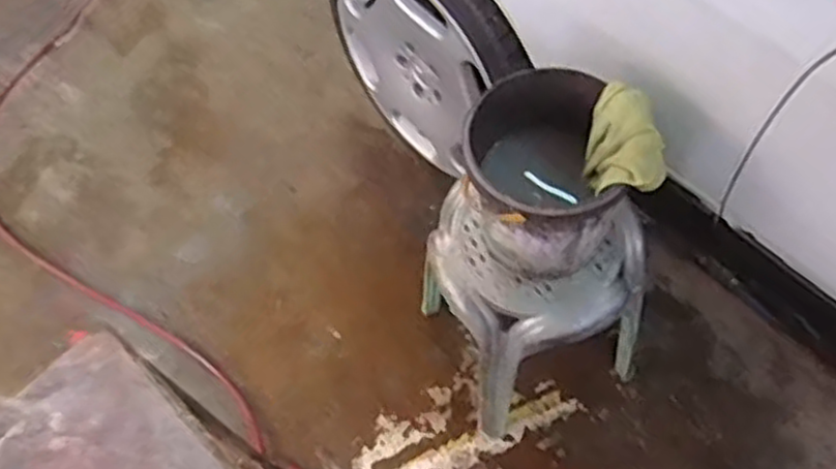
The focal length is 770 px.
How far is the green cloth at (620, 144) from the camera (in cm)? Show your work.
Endpoints: (624, 83), (624, 185)
Real size ≈ 13.3 cm
Apparent size = 185 - 83 = 102 px
Depth = focal length × real size / apparent size = 770 × 13.3 / 102 = 100.4 cm
